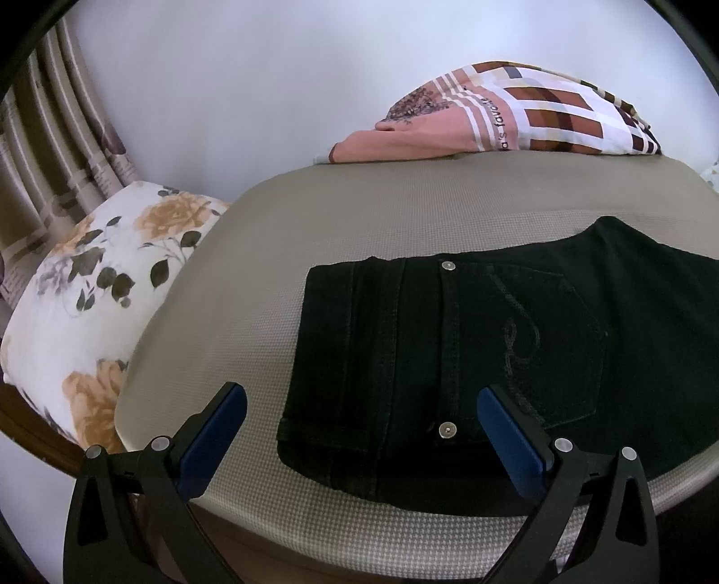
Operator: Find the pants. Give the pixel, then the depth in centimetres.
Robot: <472, 351>, 15.6 centimeters
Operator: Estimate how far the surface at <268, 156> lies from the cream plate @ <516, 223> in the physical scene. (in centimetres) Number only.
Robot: Cream plate not found.
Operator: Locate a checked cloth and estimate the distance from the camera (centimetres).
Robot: <517, 117>, 31.0 centimeters
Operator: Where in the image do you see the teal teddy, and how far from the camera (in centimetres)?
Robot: Not visible.
